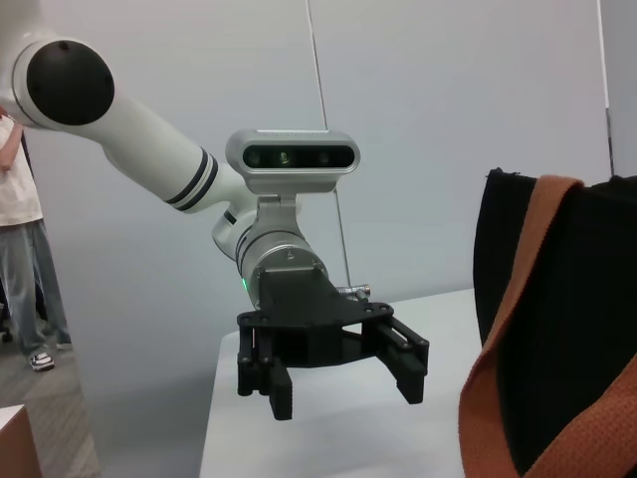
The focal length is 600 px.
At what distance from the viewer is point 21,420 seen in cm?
108.8

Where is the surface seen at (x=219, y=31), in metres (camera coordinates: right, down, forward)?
(-0.140, -0.276, 0.800)

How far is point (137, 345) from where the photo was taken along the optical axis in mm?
831

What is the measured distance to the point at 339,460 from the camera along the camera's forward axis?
1.509ft

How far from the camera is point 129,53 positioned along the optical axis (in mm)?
790

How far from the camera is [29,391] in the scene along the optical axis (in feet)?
8.064

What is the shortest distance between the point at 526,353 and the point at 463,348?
0.326m

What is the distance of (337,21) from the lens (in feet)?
2.682

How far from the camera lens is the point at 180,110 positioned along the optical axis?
808 mm

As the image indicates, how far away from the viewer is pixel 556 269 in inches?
12.31

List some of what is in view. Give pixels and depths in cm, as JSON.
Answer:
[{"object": "bag", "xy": [568, 328], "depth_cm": 30.7}]

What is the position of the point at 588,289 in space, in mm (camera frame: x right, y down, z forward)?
(128, 24, 297)

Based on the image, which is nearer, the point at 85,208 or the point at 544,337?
the point at 544,337

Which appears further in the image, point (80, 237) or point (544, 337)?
point (80, 237)

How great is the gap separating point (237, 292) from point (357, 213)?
0.203m

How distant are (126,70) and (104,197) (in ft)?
0.555

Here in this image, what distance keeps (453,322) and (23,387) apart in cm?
230.8

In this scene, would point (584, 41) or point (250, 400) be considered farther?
point (584, 41)
